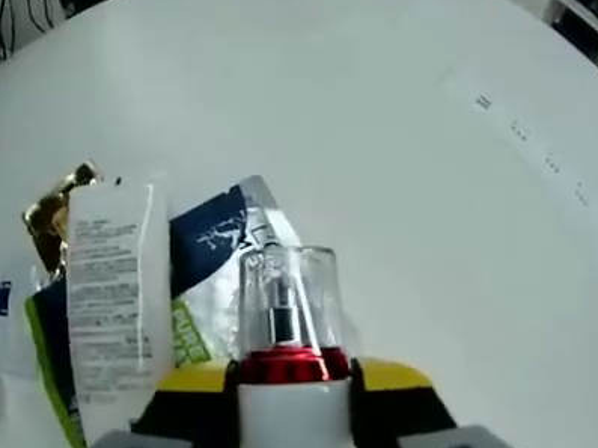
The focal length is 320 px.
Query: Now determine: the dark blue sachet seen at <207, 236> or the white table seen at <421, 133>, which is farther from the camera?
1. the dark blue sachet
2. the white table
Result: 2
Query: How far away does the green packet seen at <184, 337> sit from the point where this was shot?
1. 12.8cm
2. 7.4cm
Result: 1
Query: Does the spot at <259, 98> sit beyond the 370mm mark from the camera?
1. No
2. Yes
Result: 1
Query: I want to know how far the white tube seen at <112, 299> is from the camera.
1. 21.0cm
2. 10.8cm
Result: 2
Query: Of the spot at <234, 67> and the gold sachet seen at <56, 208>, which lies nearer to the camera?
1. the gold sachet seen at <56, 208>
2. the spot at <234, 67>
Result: 1
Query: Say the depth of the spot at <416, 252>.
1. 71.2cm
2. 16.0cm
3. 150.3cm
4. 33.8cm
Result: 2
